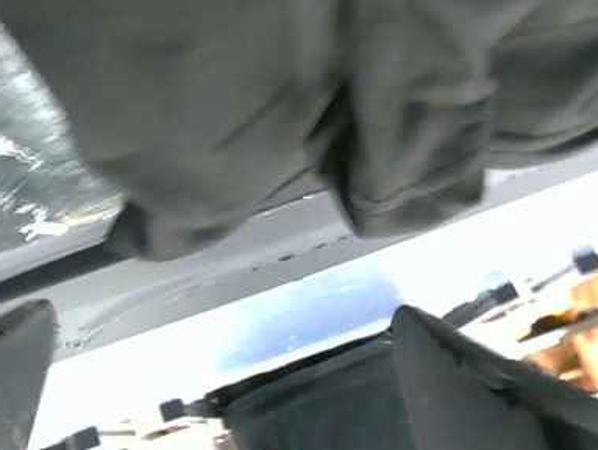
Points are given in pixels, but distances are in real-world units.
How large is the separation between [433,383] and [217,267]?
178 millimetres

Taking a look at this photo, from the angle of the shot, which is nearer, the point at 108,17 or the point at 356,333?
the point at 108,17

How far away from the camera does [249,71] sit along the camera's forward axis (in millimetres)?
137

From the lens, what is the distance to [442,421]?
12.1 centimetres

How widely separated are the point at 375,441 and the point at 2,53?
0.928 m

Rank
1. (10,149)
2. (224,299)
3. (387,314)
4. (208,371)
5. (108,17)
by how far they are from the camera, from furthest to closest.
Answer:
(387,314) → (208,371) → (224,299) → (10,149) → (108,17)

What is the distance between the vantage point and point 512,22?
5.56 inches

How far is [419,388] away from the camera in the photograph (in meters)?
0.133

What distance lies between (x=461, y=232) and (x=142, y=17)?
0.316 metres

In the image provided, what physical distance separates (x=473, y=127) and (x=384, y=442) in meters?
0.864

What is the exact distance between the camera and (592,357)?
3449mm

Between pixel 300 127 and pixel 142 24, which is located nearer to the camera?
pixel 142 24

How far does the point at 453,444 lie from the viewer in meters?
0.115

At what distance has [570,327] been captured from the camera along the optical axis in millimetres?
3510

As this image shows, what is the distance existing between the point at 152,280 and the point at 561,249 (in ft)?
1.697

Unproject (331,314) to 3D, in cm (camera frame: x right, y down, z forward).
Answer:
(2.7, 7.8, 53.5)

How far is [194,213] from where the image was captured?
0.154m

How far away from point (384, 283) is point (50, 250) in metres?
0.313

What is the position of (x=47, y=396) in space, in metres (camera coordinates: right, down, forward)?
(-0.188, 0.128, 0.435)

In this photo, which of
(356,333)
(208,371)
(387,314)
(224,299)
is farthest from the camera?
(356,333)

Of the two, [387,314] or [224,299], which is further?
[387,314]

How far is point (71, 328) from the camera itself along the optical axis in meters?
0.293

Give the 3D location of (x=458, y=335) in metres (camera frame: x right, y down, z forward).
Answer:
(0.031, 0.022, 0.123)
